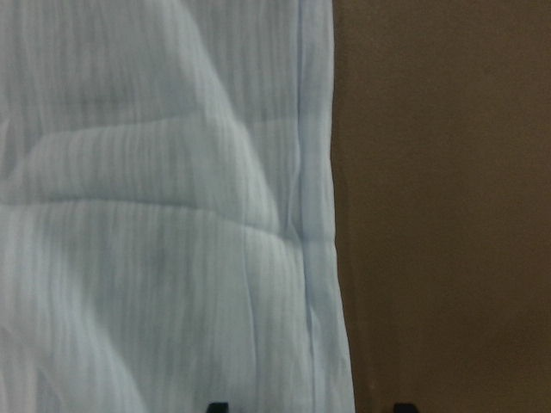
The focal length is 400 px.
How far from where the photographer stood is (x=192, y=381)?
0.147 metres

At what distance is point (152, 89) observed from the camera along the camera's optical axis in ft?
0.485

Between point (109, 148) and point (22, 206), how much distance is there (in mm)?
38

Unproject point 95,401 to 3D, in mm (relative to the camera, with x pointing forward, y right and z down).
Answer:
(144, -66, 71)

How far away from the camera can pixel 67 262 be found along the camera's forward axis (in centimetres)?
14.5

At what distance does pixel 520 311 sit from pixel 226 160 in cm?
12.4

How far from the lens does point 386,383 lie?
15.0cm

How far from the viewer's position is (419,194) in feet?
0.491

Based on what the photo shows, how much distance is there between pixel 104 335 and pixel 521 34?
192 mm

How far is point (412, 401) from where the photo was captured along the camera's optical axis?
0.492ft

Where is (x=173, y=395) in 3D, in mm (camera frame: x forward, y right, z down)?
(147, -38, 70)

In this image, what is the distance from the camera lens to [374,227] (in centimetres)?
15.0

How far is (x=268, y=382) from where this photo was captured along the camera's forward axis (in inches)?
5.67

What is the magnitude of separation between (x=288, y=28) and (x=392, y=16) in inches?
1.55

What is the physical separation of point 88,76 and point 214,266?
0.086m

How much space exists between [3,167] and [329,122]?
0.399 feet

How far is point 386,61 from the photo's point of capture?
0.491ft

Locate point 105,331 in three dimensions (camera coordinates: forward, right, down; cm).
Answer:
(14.6, -6.3, 4.7)
